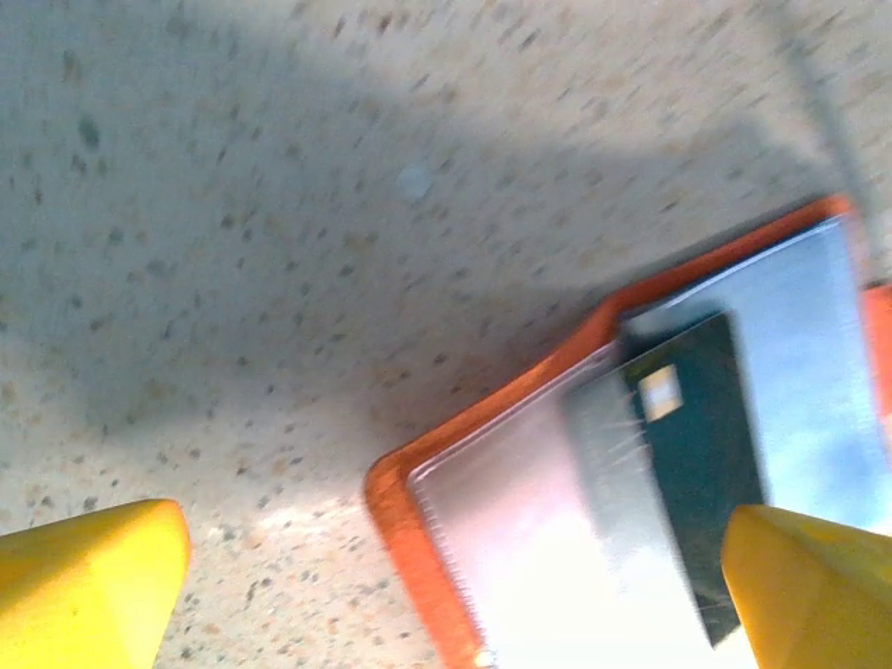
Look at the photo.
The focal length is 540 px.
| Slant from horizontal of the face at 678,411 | 10° |
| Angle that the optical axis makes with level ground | 73° |
